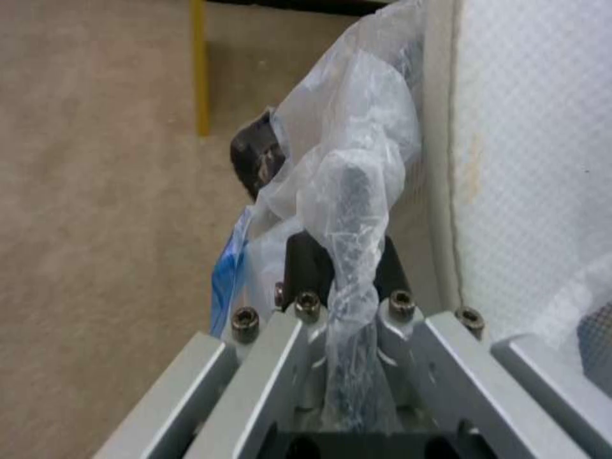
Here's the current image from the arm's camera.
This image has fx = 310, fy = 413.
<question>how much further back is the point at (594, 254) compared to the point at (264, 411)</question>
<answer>roughly 4.9 centimeters</answer>
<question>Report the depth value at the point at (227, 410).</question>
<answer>roughly 6.6 centimeters</answer>
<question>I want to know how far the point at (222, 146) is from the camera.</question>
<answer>roughly 68.7 centimeters</answer>
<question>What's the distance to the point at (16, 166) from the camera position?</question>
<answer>roughly 57.3 centimeters</answer>
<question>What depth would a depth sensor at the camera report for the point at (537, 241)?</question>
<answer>roughly 11.3 centimeters</answer>
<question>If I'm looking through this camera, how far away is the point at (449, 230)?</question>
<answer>roughly 11.0 centimeters</answer>
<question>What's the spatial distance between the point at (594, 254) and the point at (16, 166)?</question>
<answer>roughly 79.4 centimeters</answer>
